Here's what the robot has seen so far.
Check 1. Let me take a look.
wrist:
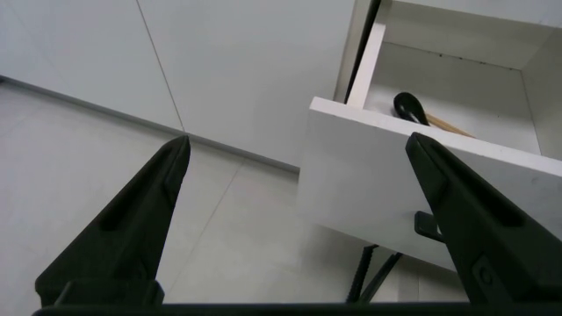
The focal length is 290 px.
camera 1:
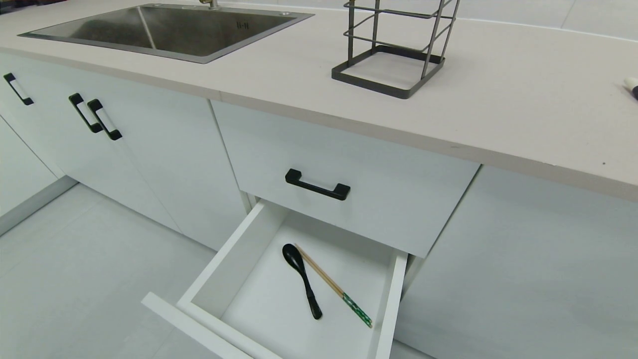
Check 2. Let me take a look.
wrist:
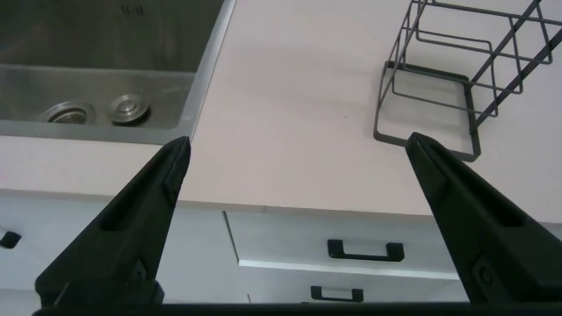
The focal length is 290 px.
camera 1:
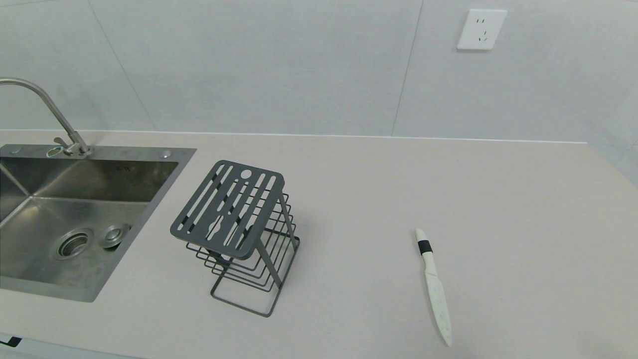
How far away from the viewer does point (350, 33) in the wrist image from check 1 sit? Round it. 42 cm
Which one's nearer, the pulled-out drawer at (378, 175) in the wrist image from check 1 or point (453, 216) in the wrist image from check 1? Point (453, 216) in the wrist image from check 1
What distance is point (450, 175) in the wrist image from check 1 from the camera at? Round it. 10 cm
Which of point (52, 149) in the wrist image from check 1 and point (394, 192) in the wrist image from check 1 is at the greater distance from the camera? Point (52, 149) in the wrist image from check 1
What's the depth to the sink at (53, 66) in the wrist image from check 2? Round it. 66 cm
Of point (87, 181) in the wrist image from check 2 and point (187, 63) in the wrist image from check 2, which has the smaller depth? Point (87, 181) in the wrist image from check 2
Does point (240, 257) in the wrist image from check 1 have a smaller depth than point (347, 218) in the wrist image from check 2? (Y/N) N
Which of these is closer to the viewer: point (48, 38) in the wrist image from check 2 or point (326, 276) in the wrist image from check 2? Point (326, 276) in the wrist image from check 2
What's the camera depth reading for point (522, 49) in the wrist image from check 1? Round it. 52 cm
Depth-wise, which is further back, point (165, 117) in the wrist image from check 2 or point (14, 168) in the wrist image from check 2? Point (165, 117) in the wrist image from check 2
